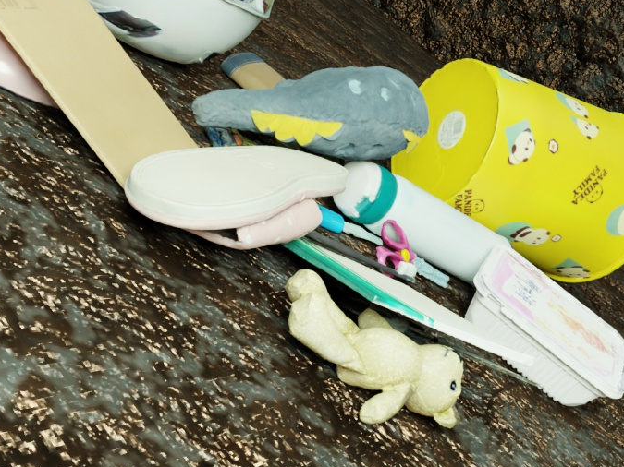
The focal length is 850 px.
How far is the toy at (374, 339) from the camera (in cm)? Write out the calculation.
Edges: (287, 319), (457, 415)
Physical size across the line of sight ≈ 13.4 cm
Apparent size = √((457 − 287)² + (415 − 319)²) = 195 px
Depth = focal length × physical size ÷ apparent size = 850 × 13.4 ÷ 195 = 58.4 cm
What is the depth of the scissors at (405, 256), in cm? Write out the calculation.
Edges: (384, 221), (446, 287)
Physical size across the line of sight ≈ 9.2 cm
Apparent size = √((446 − 384)² + (287 − 221)²) = 91 px
Depth = focal length × physical size ÷ apparent size = 850 × 9.2 ÷ 91 = 85.9 cm
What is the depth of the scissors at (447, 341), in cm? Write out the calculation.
Edges: (384, 318), (530, 380)
Physical size across the line of sight ≈ 12.2 cm
Apparent size = √((530 − 384)² + (380 − 318)²) = 159 px
Depth = focal length × physical size ÷ apparent size = 850 × 12.2 ÷ 159 = 65.2 cm
